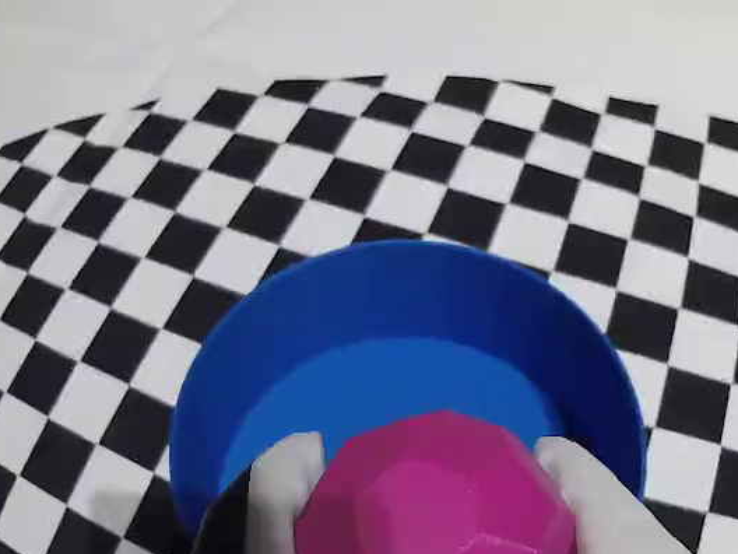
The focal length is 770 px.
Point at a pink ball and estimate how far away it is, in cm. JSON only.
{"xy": [433, 532], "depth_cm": 8.3}
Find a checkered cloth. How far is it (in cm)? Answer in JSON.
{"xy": [118, 230], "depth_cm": 23.1}
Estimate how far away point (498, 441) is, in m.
0.097
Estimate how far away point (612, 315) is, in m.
0.222
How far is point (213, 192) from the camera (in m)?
0.241
